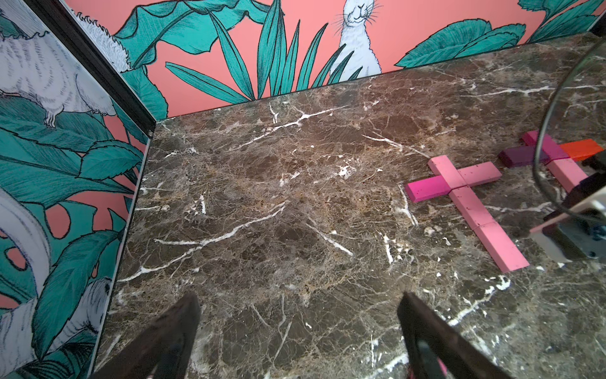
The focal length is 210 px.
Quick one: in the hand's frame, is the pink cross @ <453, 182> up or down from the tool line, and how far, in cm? Down by 6.6 cm.
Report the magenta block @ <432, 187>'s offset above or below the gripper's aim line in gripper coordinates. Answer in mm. Down by 73 mm.
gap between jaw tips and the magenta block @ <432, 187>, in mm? Approx. 336 mm.
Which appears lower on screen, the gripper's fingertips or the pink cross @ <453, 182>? The gripper's fingertips.
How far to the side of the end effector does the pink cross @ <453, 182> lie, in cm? Right by 25.4 cm.
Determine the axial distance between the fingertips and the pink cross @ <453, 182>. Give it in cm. Approx. 24.7 cm.
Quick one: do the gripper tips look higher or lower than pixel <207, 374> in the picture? Higher.
